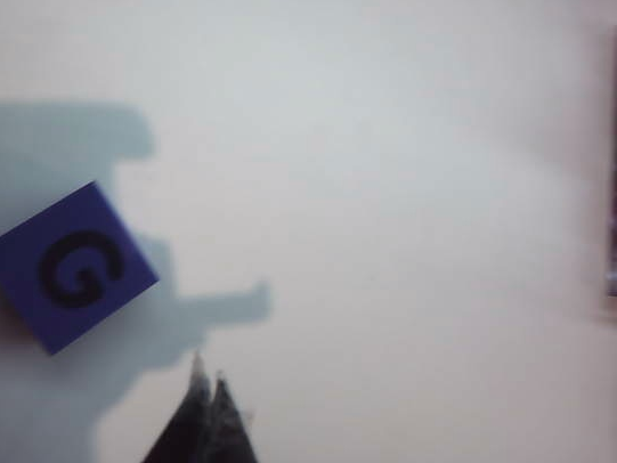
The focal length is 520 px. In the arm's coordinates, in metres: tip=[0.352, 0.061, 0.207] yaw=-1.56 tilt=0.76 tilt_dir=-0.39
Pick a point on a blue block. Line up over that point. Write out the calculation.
Blue block: at (67, 266)
Where the gripper would land: (123, 304)
Gap right in the image ≈ -0.027 m
Gap up in the image ≈ 0.020 m
Image right, in the arm's axes = (cos(yaw), sin(yaw)) = (cos(-1.56), sin(-1.56)) = (0.011, -1.000)
Image up, in the arm's axes = (-sin(yaw), cos(yaw)) = (1.000, 0.011)
Move = gap right × image right + gap up × image up = -0.027 × (0.011, -1.000) + 0.020 × (1.000, 0.011) = (0.020, 0.027) m
New position = tip + move = (0.352, 0.061) + (0.020, 0.027) = (0.372, 0.088) m
Length of the move = √(0.020² + 0.027²) = 0.034 m
Lined up before moving (within 0.02 m)? 0.034 ≥ 0.02, so no
